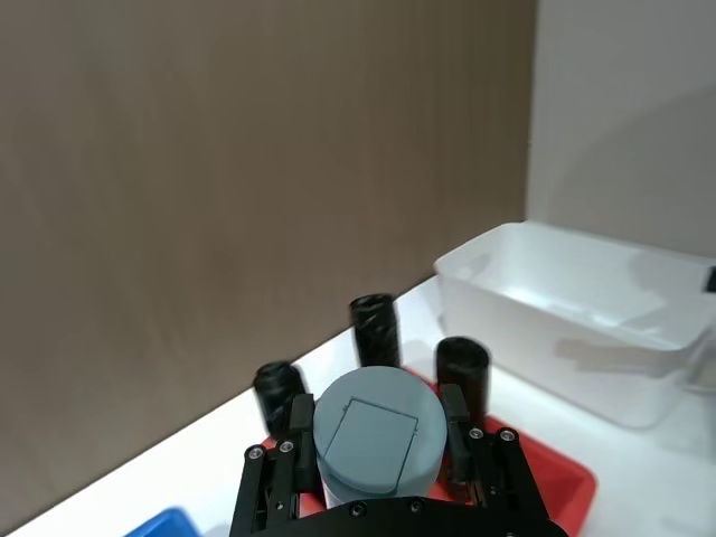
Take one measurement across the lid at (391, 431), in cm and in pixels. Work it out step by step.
Actual size ≈ 4.9 cm
Opposite edges: (315, 440), (446, 425)
Apparent size = √((446 − 315)² + (440 − 425)²) = 132 px
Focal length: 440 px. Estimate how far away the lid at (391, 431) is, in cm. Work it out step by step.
Depth = focal length × actual size ÷ apparent size = 440 × 4.9 ÷ 132 = 16.3 cm
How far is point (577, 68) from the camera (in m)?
0.794
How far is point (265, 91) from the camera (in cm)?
49.4
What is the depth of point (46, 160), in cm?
37.8
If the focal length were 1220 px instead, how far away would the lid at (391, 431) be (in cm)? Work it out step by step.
Depth = focal length × actual size ÷ apparent size = 1220 × 4.9 ÷ 132 = 45.3 cm
